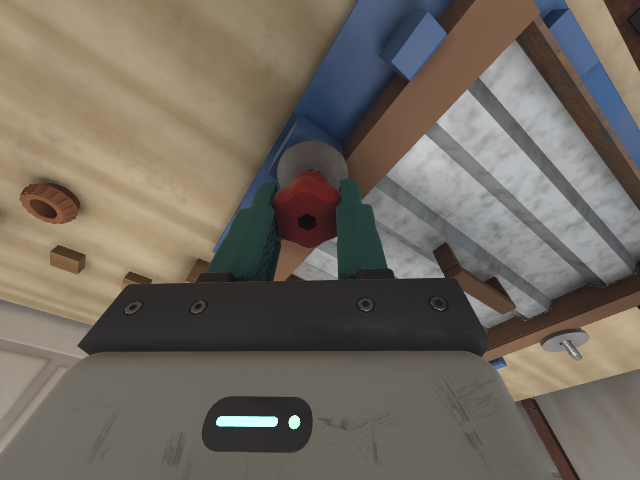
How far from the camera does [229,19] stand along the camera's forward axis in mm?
155

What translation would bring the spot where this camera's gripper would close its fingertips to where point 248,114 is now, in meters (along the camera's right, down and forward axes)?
(-0.049, -0.073, 0.039)

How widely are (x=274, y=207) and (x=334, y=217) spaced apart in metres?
0.032

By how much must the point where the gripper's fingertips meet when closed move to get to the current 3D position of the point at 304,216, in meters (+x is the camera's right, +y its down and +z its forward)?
(-0.003, 0.010, -0.008)

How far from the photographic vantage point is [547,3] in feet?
0.465

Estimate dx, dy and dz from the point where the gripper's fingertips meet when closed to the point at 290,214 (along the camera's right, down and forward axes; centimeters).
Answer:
(-0.9, 1.0, -2.3)

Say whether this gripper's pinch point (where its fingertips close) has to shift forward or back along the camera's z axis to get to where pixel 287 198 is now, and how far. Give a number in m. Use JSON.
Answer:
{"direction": "back", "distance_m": 0.028}

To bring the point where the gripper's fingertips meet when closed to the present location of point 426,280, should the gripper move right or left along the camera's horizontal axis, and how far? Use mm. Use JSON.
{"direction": "right", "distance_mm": 35}

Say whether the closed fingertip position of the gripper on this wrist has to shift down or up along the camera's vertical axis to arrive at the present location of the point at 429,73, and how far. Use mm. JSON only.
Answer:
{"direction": "up", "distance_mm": 69}

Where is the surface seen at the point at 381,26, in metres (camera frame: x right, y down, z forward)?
(0.037, -0.130, 0.150)

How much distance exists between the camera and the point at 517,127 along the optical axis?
17.9 centimetres

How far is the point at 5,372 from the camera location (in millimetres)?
327

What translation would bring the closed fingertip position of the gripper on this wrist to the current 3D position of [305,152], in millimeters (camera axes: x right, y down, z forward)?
(-3, -34, 11)

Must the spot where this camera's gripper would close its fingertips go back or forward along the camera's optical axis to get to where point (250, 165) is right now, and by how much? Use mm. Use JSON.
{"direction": "forward", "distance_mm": 66}

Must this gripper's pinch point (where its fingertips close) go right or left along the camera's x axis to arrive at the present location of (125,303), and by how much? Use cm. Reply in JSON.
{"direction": "left", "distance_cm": 4.6}

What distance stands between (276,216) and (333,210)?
0.099 ft

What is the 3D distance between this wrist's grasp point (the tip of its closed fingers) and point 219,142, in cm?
11.0

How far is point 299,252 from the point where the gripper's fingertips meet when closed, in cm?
8.5

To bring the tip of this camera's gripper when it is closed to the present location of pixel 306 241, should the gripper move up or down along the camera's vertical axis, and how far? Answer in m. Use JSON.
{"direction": "down", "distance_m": 0.025}

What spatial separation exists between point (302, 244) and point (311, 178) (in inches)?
1.47
